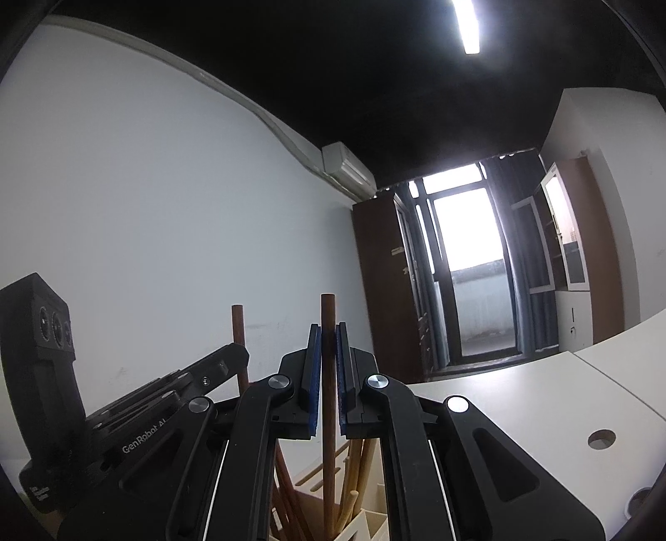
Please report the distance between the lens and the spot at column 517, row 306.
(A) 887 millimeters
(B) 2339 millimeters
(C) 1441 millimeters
B
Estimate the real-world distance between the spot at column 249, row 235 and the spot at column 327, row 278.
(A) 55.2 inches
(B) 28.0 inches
B
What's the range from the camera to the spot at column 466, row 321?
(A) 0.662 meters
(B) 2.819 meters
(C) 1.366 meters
B
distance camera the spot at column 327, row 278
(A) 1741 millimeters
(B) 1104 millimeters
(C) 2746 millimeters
A
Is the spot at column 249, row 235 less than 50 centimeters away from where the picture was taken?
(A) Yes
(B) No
B
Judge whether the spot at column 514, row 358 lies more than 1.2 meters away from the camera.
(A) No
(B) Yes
B
